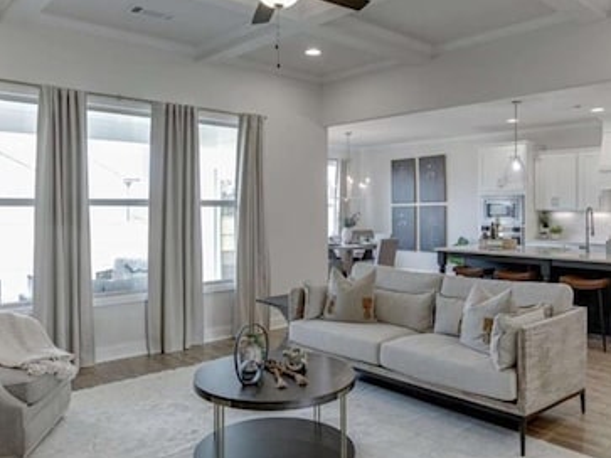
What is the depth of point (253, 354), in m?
3.072
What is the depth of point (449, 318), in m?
4.195
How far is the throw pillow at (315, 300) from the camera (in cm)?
481.2
